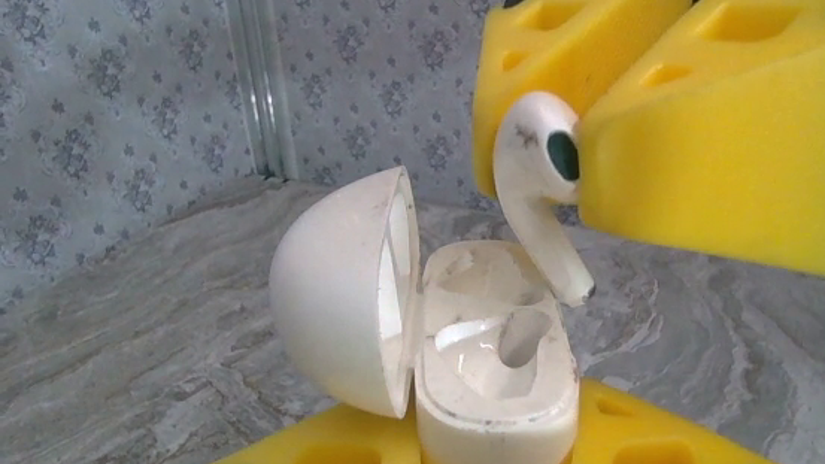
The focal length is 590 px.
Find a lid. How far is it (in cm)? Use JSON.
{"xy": [346, 264], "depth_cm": 6.5}
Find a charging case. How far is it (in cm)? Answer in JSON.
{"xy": [475, 330], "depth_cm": 7.2}
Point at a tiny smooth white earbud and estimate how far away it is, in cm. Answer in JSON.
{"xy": [534, 143], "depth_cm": 6.2}
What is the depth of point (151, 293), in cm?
51.6
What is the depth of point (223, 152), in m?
0.751
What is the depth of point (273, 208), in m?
0.667
